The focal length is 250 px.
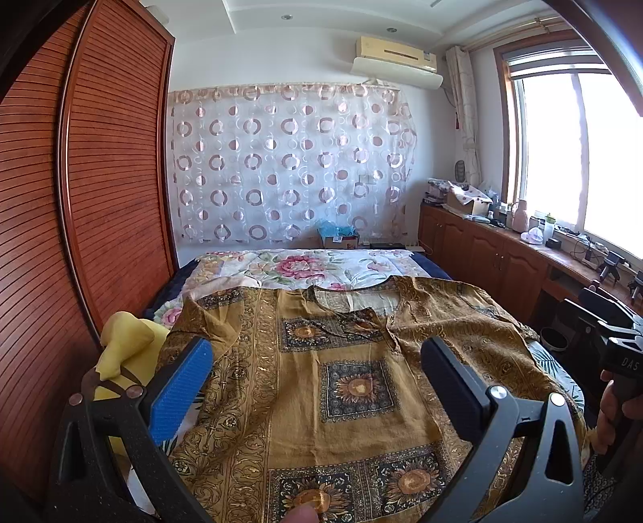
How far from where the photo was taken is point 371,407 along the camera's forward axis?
262 millimetres

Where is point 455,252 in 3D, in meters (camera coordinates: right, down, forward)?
(1.106, -0.150, 1.749)

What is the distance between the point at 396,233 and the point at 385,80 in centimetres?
148.3

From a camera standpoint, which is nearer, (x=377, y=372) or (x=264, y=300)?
(x=377, y=372)

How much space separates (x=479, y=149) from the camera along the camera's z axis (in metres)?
1.653

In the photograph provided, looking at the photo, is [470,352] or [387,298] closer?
[470,352]

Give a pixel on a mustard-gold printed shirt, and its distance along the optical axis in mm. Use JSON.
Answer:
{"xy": [342, 362], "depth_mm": 333}

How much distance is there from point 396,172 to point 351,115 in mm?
644

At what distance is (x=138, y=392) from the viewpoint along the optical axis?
0.200 feet

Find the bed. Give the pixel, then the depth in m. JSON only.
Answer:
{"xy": [402, 264], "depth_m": 1.433}

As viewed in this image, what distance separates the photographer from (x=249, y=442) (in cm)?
19.9

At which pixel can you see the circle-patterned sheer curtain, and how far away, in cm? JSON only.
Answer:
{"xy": [289, 161], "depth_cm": 192.6}

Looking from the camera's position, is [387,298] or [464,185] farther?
[464,185]

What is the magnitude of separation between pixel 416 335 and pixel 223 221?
1985mm

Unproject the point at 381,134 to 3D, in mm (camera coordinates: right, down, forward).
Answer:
(572, -1198, 1895)

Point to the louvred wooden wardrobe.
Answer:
[101,181]

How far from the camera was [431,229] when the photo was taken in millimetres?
2078

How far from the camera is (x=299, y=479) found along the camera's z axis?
0.173 metres

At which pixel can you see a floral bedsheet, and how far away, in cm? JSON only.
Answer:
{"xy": [306, 268], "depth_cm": 134.8}

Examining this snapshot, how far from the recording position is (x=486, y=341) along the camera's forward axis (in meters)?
0.338

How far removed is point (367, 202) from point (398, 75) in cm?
125.8

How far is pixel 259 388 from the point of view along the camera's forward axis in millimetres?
276
